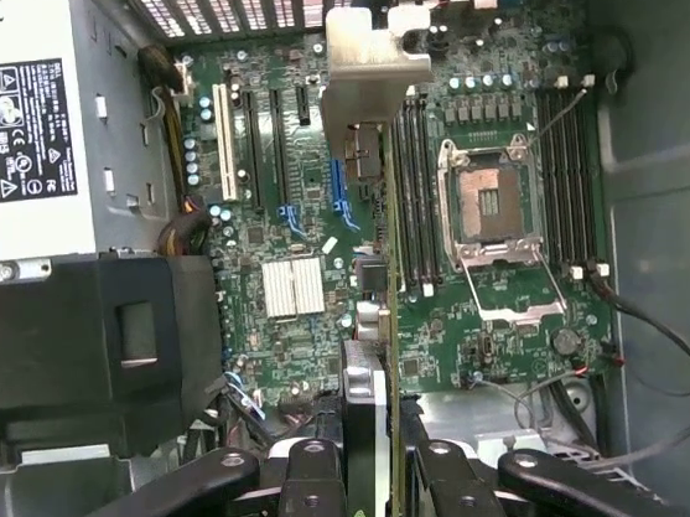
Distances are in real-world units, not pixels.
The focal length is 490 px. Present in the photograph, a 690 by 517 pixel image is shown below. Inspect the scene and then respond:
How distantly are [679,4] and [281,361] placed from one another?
0.35 metres

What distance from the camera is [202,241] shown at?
34.0cm

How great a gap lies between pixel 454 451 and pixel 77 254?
0.20 meters

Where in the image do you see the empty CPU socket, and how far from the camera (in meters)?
[488, 205], 0.382 meters

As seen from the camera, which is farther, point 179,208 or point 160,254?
point 179,208

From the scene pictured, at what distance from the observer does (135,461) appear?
24.9 cm

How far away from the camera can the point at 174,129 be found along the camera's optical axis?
14.01 inches

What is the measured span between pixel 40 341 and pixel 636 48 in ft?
1.33

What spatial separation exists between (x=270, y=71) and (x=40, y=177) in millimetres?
201

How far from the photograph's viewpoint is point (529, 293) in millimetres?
385

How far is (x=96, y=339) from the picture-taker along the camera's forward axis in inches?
9.00

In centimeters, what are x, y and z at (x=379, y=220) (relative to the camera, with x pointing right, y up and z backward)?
(2.7, 3.0, -37.9)

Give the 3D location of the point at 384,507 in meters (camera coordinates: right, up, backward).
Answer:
(0.010, -0.065, -0.125)

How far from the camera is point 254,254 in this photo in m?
0.38

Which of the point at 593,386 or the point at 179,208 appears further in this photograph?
the point at 593,386

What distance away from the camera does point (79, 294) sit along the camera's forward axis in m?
0.23

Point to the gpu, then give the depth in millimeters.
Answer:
(364, 397), 129 millimeters

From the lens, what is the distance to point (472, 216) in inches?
14.95

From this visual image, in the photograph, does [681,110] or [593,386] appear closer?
[681,110]
